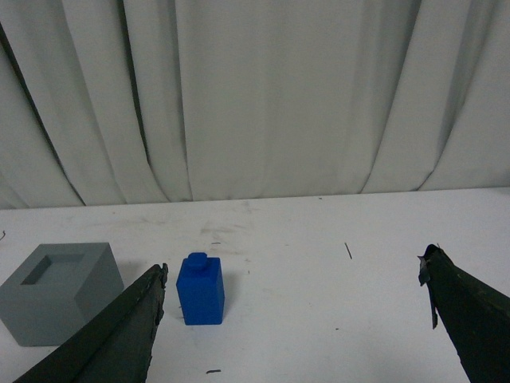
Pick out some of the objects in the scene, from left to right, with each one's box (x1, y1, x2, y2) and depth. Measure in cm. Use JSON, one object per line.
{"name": "gray box", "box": [0, 243, 124, 346], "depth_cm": 33.2}
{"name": "blue box", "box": [176, 253, 225, 326], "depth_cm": 34.6}

